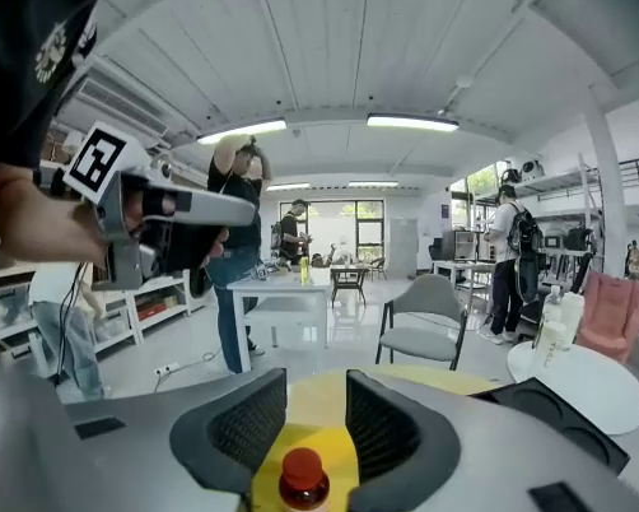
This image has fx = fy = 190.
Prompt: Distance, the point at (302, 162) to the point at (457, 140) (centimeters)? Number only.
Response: 308.4

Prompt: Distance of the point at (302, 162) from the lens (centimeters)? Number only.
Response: 412.0

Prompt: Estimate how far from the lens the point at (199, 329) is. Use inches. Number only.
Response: 83.7

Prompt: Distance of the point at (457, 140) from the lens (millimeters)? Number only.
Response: 2785

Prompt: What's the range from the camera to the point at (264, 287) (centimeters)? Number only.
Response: 104.9

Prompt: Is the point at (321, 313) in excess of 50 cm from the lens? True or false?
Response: true

